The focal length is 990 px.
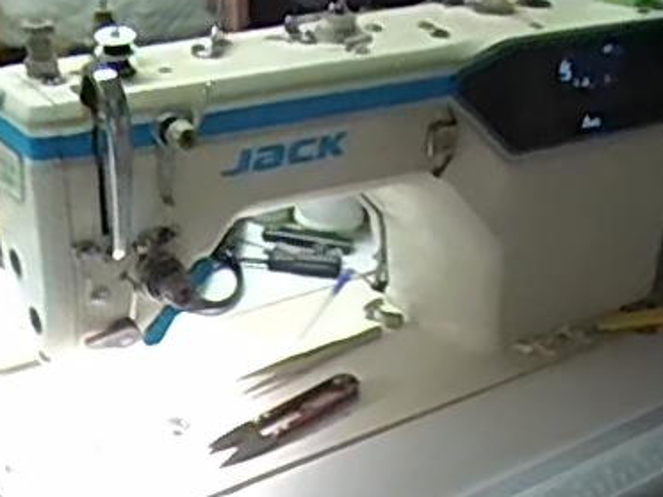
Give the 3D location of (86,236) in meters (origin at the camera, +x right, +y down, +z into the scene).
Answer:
(-0.125, -0.006, 0.504)

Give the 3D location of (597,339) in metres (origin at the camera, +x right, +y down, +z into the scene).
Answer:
(0.194, 0.067, 0.735)

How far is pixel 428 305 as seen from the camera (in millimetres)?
722

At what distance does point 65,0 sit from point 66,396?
4.661 ft

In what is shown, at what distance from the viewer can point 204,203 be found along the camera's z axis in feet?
1.759

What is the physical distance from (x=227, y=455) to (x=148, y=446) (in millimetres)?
53

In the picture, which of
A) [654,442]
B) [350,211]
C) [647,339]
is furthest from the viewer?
[350,211]

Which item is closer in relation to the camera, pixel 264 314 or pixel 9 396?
pixel 9 396

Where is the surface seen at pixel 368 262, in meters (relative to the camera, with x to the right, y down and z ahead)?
(0.030, 0.012, 0.838)

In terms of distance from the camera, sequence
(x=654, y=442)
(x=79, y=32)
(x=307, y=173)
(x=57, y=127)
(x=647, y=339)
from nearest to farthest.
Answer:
(x=57, y=127) → (x=307, y=173) → (x=654, y=442) → (x=647, y=339) → (x=79, y=32)

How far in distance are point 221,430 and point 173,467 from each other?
40mm

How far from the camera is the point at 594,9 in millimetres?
725

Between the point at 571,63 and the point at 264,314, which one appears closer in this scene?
the point at 571,63

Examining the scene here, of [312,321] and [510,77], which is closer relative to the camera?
[510,77]

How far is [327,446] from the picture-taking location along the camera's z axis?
600 millimetres

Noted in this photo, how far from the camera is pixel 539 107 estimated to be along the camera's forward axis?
664 mm

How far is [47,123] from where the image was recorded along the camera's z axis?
478 mm

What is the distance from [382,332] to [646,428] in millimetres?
189

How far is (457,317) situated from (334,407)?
12.5cm

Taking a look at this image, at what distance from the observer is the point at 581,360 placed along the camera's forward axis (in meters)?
0.720

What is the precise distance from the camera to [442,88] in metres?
0.541

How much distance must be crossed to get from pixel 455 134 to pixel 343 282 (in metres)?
0.239

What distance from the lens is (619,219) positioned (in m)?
0.780
